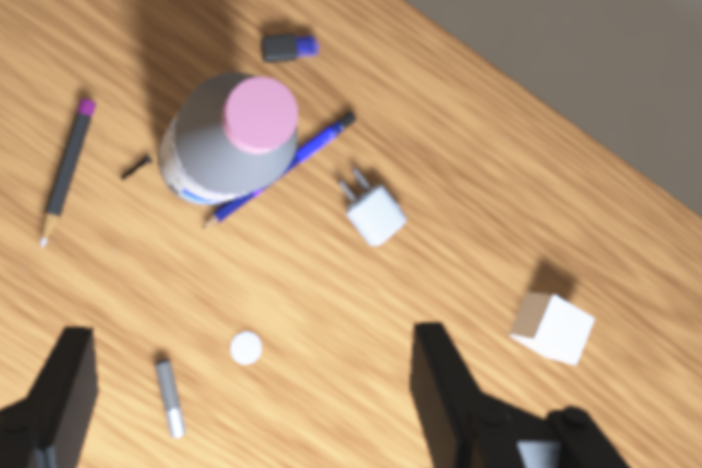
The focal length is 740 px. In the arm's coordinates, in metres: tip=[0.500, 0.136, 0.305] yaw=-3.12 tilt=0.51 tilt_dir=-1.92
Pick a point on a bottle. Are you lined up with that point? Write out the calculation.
Bottle: at (215, 151)
Going straight down, the gripper lands at: (156, 281)
Offset right in the picture ≈ 0.015 m
Offset up in the picture ≈ 0.065 m
Picture right, in the arm's axes = (cos(yaw), sin(yaw)) = (cos(-3.12), sin(-3.12)) = (-1.000, -0.022)
Picture up, in the arm's axes = (-sin(yaw), cos(yaw)) = (0.022, -1.000)
Move = offset right × picture right + offset up × picture up = 0.015 × (-1.000, -0.022) + 0.065 × (0.022, -1.000) = (-0.014, -0.065) m
New position = tip + move = (0.500, 0.136) + (-0.014, -0.065) = (0.486, 0.071) m
Distance to move = √((-0.014)² + (-0.065)²) = 0.066 m
Lined up (within 0.02 m)? 0.066 ≥ 0.02, so no
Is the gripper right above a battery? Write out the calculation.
Battery: at (169, 399)
Going straight down, the gripper lands at: (156, 281)
Offset right in the picture ≈ 0.009 m
Offset up in the picture ≈ -0.068 m
Picture right, in the arm's axes = (cos(yaw), sin(yaw)) = (cos(-3.12), sin(-3.12)) = (-1.000, -0.022)
Picture up, in the arm's axes = (-sin(yaw), cos(yaw)) = (0.022, -1.000)
Move = offset right × picture right + offset up × picture up = 0.009 × (-1.000, -0.022) + (-0.068) × (0.022, -1.000) = (-0.010, 0.068) m
New position = tip + move = (0.500, 0.136) + (-0.010, 0.068) = (0.490, 0.204) m
Distance to move = √((-0.010)² + 0.068²) = 0.069 m
Lined up (within 0.02 m)? 0.069 ≥ 0.02, so no
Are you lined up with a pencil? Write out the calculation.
Pencil: at (66, 167)
Going straight down, the gripper lands at: (156, 281)
Offset right in the picture ≈ -0.054 m
Offset up in the picture ≈ 0.070 m
Picture right, in the arm's axes = (cos(yaw), sin(yaw)) = (cos(-3.12), sin(-3.12)) = (-1.000, -0.022)
Picture up, in the arm's axes = (-sin(yaw), cos(yaw)) = (0.022, -1.000)
Move = offset right × picture right + offset up × picture up = -0.054 × (-1.000, -0.022) + 0.070 × (0.022, -1.000) = (0.056, -0.069) m
New position = tip + move = (0.500, 0.136) + (0.056, -0.069) = (0.556, 0.067) m
Distance to move = √(0.056² + (-0.069)²) = 0.089 m
Lined up (within 0.02 m)? 0.089 ≥ 0.02, so no
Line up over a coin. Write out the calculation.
Coin: at (246, 346)
Going straight down, the gripper lands at: (156, 281)
Offset right in the picture ≈ 0.057 m
Offset up in the picture ≈ -0.041 m
Picture right, in the arm's axes = (cos(yaw), sin(yaw)) = (cos(-3.12), sin(-3.12)) = (-1.000, -0.022)
Picture up, in the arm's axes = (-sin(yaw), cos(yaw)) = (0.022, -1.000)
Move = offset right × picture right + offset up × picture up = 0.057 × (-1.000, -0.022) + (-0.041) × (0.022, -1.000) = (-0.058, 0.040) m
New position = tip + move = (0.500, 0.136) + (-0.058, 0.040) = (0.442, 0.176) m
Distance to move = √((-0.058)² + 0.040²) = 0.070 m
Lined up to begin with (within 0.02 m)? 0.070 ≥ 0.02, so no
